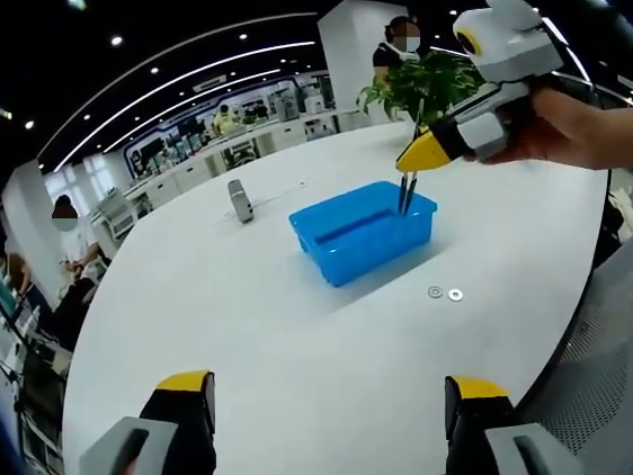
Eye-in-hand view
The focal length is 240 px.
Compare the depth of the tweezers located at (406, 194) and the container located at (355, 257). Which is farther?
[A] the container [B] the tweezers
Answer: [A]
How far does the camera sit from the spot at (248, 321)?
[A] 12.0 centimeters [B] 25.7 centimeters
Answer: [B]
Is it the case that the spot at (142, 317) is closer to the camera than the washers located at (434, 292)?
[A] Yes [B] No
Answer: [B]
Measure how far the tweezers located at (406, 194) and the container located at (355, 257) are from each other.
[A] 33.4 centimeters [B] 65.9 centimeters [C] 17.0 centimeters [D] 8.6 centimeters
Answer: [D]
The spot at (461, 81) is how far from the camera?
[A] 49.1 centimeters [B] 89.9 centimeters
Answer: [A]
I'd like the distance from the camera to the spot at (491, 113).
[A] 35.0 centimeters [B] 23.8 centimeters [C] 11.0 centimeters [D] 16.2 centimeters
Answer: [C]
